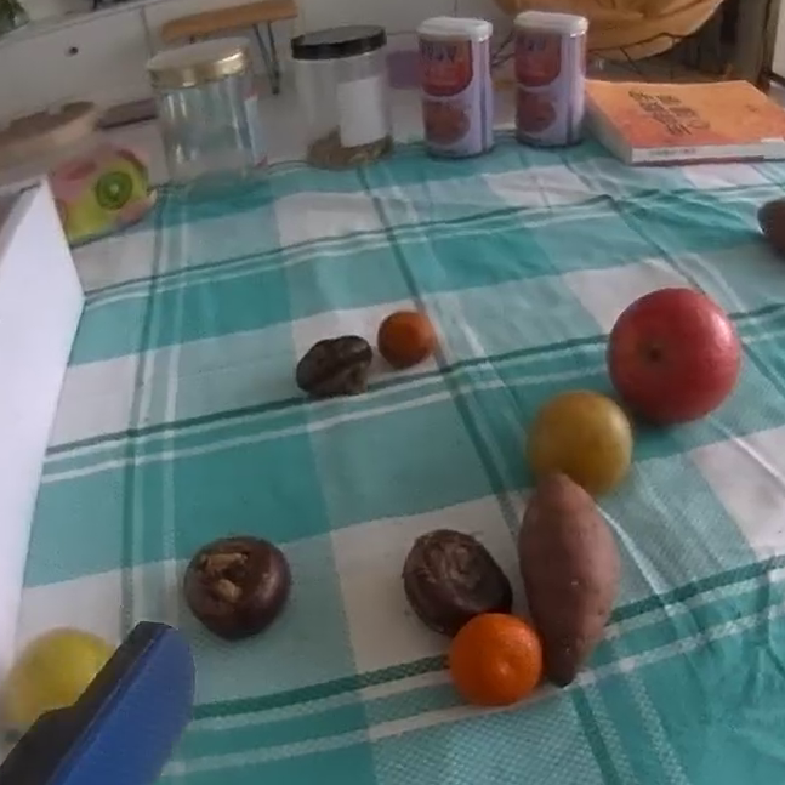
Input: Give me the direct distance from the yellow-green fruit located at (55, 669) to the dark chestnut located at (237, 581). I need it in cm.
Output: approx. 8.2 cm
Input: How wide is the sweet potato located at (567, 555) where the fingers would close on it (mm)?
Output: approx. 37 mm
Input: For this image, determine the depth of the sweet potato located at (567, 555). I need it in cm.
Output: approx. 27.8 cm
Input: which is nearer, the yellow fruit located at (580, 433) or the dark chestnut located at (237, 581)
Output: the dark chestnut
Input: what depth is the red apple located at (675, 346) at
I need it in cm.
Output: approx. 34.6 cm
